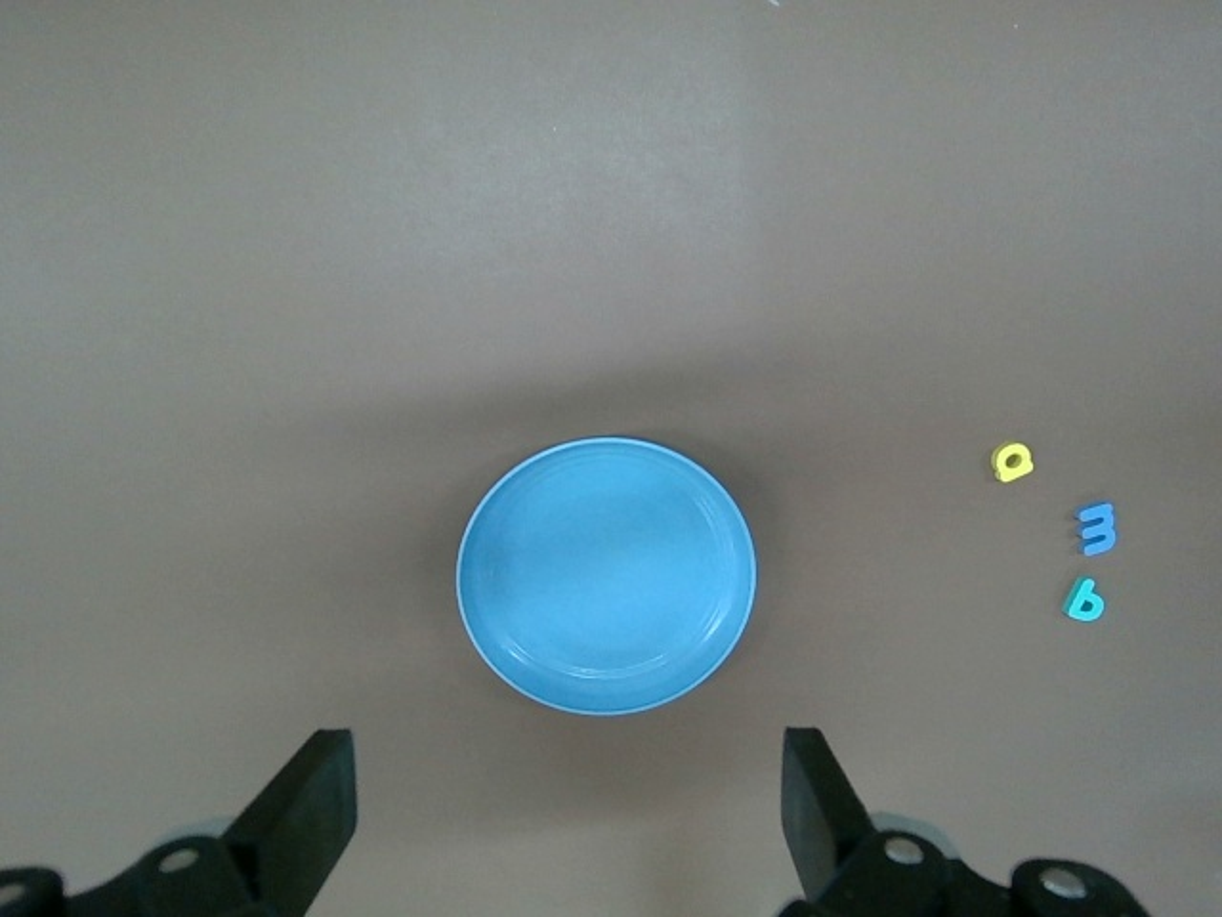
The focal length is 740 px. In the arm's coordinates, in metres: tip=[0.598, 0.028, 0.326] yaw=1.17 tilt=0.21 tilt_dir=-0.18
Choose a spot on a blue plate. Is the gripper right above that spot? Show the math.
Blue plate: pixel (501, 631)
Going straight down, the gripper lands at: (576, 416)
Error right in the image: about -0.056 m
Error up in the image: about -0.144 m
Image right, in the arm's axes = (cos(yaw), sin(yaw)) = (cos(1.17), sin(1.17)) = (0.390, 0.921)
Image up, in the arm's axes = (-sin(yaw), cos(yaw)) = (-0.921, 0.390)
Move = error right * image right + error up * image up = -0.056 * (0.390, 0.921) + (-0.144) * (-0.921, 0.390) = (0.111, -0.108) m
Goal = tip + move = (0.598, 0.028) + (0.111, -0.108) = (0.709, -0.080) m
Length of the move = sqrt(0.111^2 + (-0.108)^2) = 0.155 m
Lined up (within 0.02 m)? 0.155 >= 0.02, so no
